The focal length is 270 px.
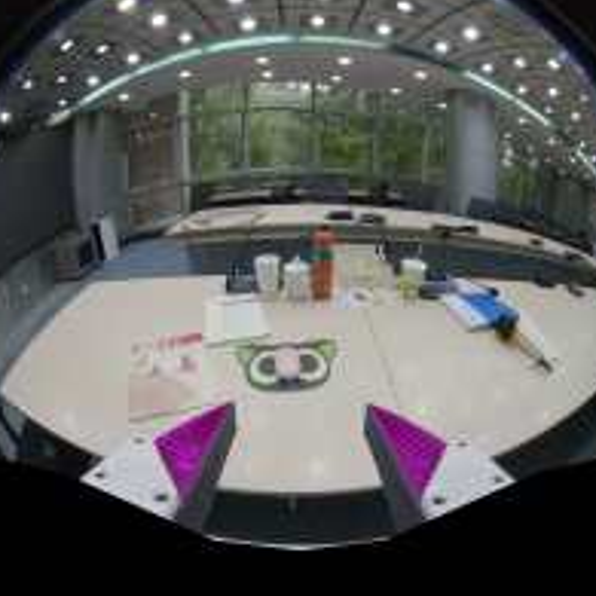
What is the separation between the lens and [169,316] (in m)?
0.81

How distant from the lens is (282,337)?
2.336 feet

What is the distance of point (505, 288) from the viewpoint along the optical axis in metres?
1.00

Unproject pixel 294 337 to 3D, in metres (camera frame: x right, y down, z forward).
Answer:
(-0.008, 0.106, 0.711)

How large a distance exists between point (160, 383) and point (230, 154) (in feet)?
17.27

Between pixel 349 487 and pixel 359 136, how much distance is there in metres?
5.83

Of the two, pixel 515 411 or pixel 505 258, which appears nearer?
pixel 515 411

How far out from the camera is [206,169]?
4773 millimetres

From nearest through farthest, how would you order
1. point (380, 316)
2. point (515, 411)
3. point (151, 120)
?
point (515, 411)
point (380, 316)
point (151, 120)

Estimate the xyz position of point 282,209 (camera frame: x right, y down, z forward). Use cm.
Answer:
(-14.4, -83.6, 242.5)

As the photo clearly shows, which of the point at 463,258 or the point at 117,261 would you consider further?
the point at 117,261

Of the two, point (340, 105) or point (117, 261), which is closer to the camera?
point (117, 261)

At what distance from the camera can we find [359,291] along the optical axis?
3.105 feet

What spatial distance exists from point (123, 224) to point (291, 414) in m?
5.63

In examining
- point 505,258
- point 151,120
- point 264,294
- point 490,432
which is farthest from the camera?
point 151,120

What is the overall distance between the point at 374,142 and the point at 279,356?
5.61 m

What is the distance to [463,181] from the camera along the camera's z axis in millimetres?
3380

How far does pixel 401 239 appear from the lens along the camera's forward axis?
195.5 cm

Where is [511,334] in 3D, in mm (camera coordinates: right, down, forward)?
(666, 106, 624)

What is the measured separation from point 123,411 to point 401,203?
11.618 feet

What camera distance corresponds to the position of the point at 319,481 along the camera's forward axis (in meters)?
0.36

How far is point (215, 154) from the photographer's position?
15.229 ft

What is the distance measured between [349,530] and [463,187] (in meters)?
4.54
